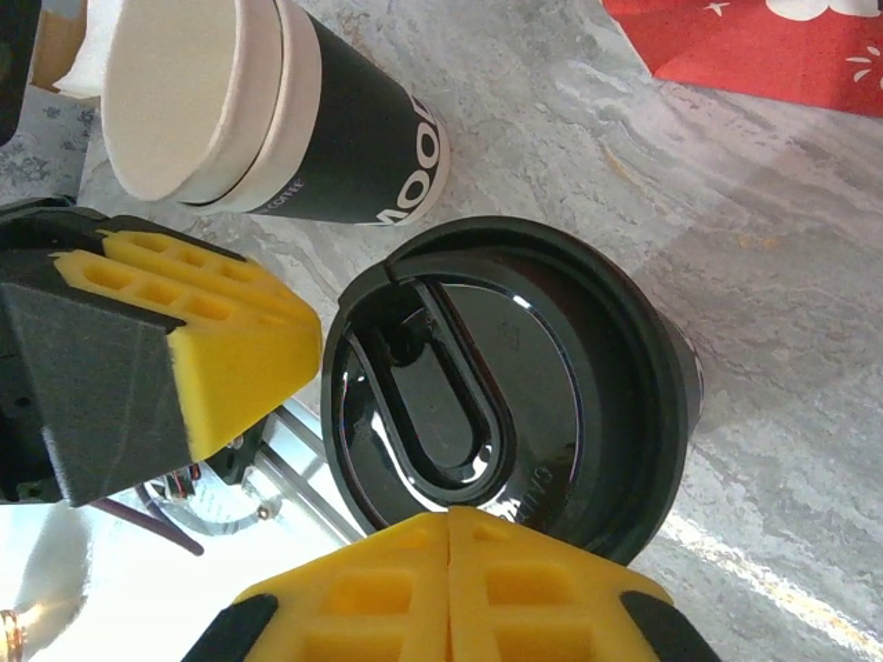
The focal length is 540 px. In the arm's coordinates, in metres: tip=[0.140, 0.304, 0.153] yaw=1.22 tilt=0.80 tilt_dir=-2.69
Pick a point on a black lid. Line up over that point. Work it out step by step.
Black lid: pixel (501, 373)
Spot straight below the gripper: (505, 511)
Offset right in the image ≈ 0.000 m
Offset up in the image ≈ 0.028 m
Image right, in the arm's axes = (cos(yaw), sin(yaw)) = (cos(1.22), sin(1.22)) = (0.344, 0.939)
Image up, in the arm's axes = (-sin(yaw), cos(yaw)) = (-0.939, 0.344)
Move = offset right × image right + offset up × image up = 0.000 × (0.344, 0.939) + 0.028 × (-0.939, 0.344) = (-0.026, 0.010) m
Target = tip + move = (0.140, 0.304) + (-0.026, 0.010) = (0.114, 0.314) m
Length of the move = √((-0.026)² + 0.010²) = 0.028 m
Lined up already (within 0.02 m)? 0.028 ≥ 0.02, so no
